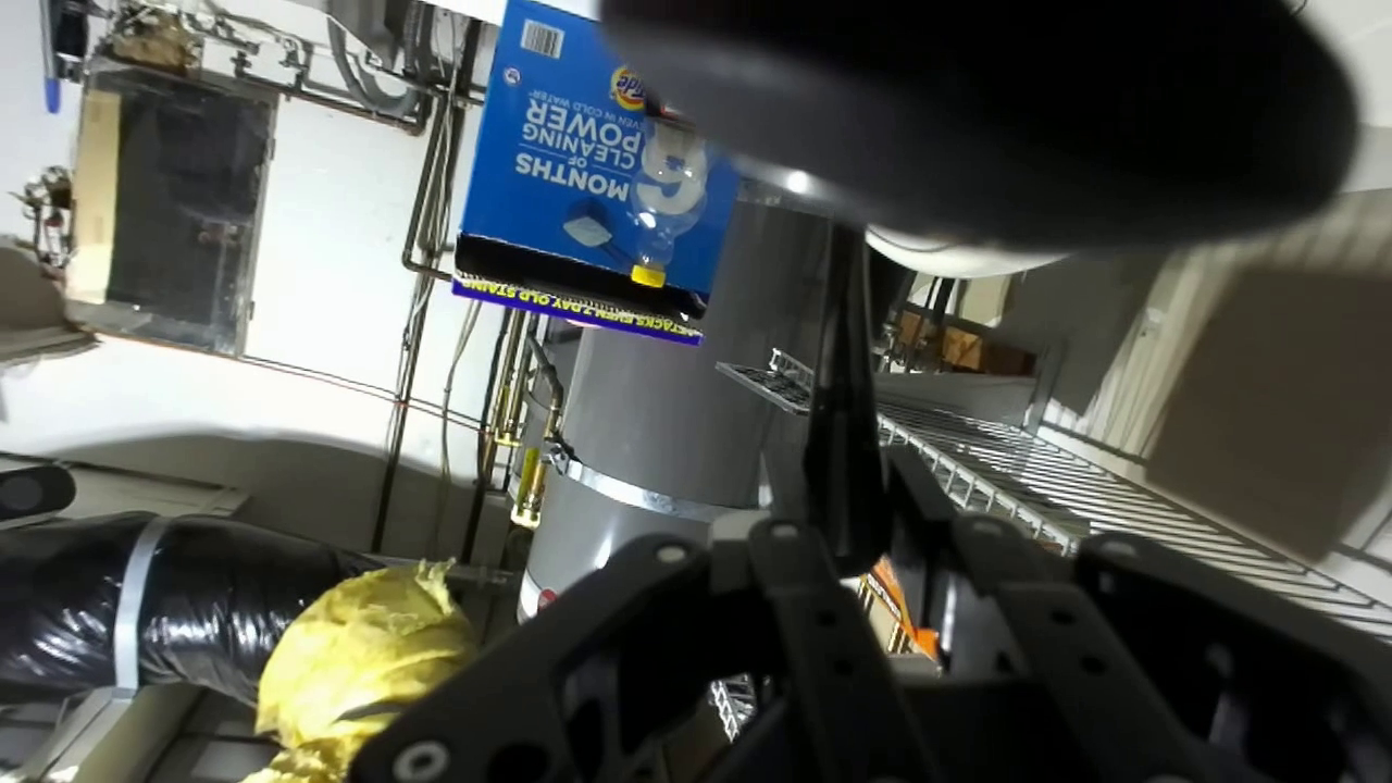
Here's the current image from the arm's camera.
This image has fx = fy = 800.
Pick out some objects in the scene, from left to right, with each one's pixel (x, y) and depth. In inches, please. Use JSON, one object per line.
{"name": "black duct", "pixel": [220, 595], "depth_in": 69.3}
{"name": "yellow insulation", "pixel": [376, 642], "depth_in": 68.6}
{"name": "metal pipe", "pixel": [438, 223], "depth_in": 92.3}
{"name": "metal pipe", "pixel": [444, 127], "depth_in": 90.3}
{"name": "metal pipe", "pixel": [486, 446], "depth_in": 96.1}
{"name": "metal pipe", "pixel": [489, 580], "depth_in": 93.1}
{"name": "metal pipe", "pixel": [501, 425], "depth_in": 93.6}
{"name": "metal pipe", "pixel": [509, 435], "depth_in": 92.3}
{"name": "metal pipe", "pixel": [526, 511], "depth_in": 67.3}
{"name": "blue detergent box", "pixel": [583, 204], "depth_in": 35.1}
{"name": "gray water heater", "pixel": [665, 440], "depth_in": 54.1}
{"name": "clear plastic bottle", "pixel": [668, 190], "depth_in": 35.6}
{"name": "white wire shelf", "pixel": [1061, 498], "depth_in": 27.7}

